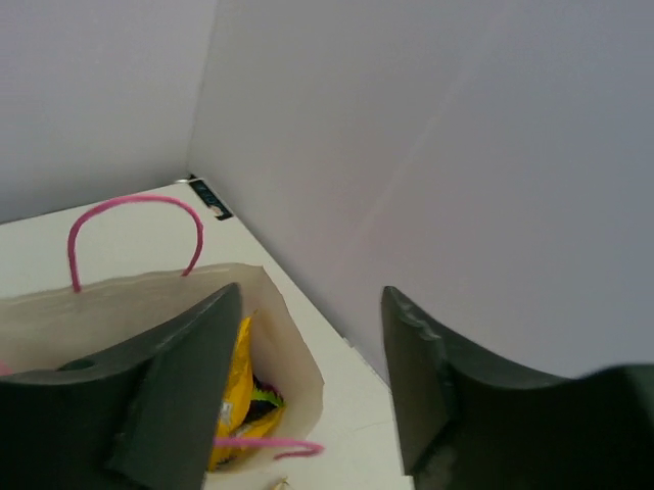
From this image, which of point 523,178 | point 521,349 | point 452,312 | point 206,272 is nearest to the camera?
point 206,272

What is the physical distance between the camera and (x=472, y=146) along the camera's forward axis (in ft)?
1.455

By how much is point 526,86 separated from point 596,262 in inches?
7.41

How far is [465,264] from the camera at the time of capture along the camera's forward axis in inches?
19.53

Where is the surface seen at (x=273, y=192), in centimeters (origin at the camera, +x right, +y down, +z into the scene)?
(-9.5, -10.3, 70.6)

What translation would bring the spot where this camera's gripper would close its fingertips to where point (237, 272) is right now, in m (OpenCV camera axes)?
(-0.072, 0.002, 0.199)

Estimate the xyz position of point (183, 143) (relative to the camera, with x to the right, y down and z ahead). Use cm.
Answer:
(-26.4, -19.8, 73.2)

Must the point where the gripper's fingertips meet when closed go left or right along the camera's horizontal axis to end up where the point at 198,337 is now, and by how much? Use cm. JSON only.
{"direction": "left", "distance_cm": 2.6}

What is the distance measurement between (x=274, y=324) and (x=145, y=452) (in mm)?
304

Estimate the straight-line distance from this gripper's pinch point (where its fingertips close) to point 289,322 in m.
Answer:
0.210

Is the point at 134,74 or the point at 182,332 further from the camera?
the point at 134,74

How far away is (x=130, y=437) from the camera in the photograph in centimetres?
6.7

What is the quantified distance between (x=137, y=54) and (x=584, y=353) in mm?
682

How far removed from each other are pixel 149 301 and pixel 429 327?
0.909 feet

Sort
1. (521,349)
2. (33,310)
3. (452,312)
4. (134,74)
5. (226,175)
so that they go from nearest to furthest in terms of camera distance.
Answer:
(33,310), (521,349), (452,312), (134,74), (226,175)

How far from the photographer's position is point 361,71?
50.7cm

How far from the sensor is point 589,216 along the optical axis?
388 mm

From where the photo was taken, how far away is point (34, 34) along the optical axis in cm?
46.2

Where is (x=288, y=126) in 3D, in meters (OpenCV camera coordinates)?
(-0.060, -0.195, 0.624)

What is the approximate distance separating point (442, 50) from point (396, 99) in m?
0.077

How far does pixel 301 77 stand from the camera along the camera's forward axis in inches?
22.54

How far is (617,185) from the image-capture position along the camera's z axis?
364 millimetres

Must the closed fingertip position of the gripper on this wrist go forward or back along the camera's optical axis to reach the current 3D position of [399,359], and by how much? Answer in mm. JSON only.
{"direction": "back", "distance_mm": 33}

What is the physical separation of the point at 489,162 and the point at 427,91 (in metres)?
0.109

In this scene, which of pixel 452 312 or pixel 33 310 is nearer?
pixel 33 310

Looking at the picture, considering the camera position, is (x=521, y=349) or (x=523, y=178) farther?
(x=521, y=349)

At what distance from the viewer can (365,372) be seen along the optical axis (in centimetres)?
64.4
